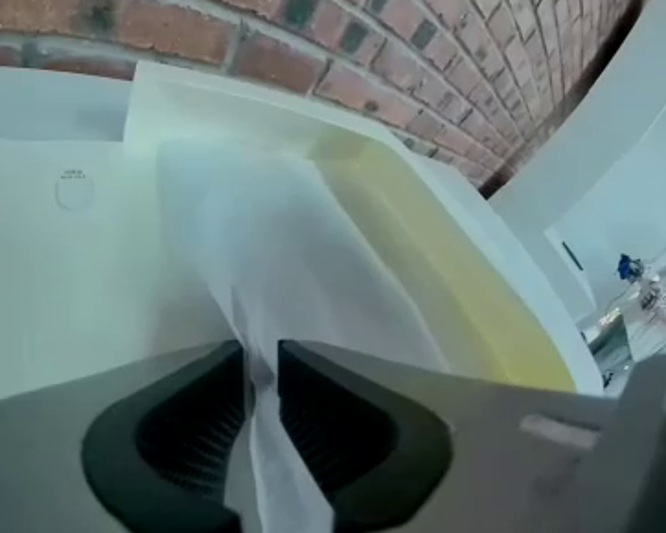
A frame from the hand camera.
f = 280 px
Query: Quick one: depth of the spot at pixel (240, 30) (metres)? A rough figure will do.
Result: 0.19 metres
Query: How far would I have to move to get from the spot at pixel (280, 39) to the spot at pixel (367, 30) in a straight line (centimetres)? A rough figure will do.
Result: 11 centimetres
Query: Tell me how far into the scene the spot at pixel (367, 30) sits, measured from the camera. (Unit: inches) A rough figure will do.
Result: 10 inches
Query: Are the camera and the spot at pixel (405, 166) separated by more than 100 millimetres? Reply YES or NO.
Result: YES
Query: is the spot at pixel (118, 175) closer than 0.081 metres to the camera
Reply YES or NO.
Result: NO
